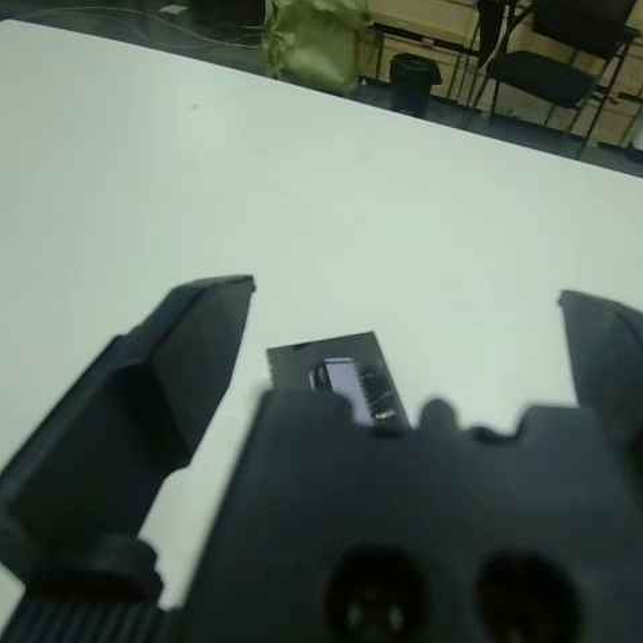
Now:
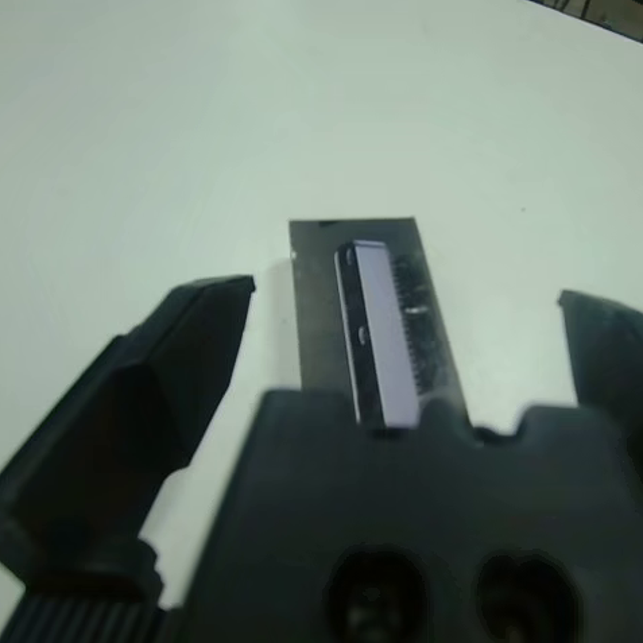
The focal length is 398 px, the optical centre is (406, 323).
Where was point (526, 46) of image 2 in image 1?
[447, 164]
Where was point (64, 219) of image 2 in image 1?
[50, 368]
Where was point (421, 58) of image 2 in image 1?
[361, 184]
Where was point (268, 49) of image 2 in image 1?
[228, 189]
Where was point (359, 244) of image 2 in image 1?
[329, 362]
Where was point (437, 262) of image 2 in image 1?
[397, 362]
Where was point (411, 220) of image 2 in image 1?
[371, 333]
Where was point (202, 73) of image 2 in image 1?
[170, 216]
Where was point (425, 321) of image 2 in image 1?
[394, 424]
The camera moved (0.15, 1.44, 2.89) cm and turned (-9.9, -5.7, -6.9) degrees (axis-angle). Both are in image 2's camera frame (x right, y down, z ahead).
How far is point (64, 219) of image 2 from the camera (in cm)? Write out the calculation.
Same point in image 1: (50, 368)
Lens distortion: small
With the camera's turn undone = (50, 368) rotated by (9.9, 5.7, 6.9) degrees = (116, 261)
Parallax in x = 116 - 64 = 52 px
Pixels from centre = 116 - 406 = -290 px
Depth = (focal length * move right - pixels from centre * move ahead) / parallax = (398 * 0.15 - (-290) * 2.89) / 52 = (59.7 - (-838.1)) / 52 = 897.8 / 52 = 17.3 cm
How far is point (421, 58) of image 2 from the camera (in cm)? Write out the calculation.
Same point in image 1: (361, 184)
Lens distortion: small
With the camera's turn undone = (361, 184) rotated by (9.9, 5.7, 6.9) degrees = (421, 100)
Parallax in y = 100 - 58 = 42 px
Pixels from centre = 100 - 323 = -223 px
Depth = (focal length * move down - pixels from centre * move ahead) / parallax = (398 * 1.44 - (-223) * 2.89) / 42 = (573.12 - (-644.47)) / 42 = 1217.59 / 42 = 29.0 cm
